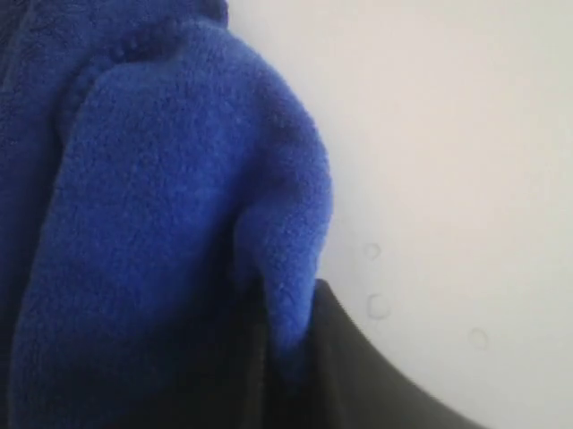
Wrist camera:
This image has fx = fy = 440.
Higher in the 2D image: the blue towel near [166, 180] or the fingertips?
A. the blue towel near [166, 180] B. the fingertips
A.
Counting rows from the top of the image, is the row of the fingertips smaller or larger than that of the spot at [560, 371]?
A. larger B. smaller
B.
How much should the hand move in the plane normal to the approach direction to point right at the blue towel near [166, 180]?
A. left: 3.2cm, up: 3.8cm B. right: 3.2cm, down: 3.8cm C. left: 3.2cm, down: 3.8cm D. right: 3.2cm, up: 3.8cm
A.
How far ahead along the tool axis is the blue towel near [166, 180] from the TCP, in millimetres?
6mm
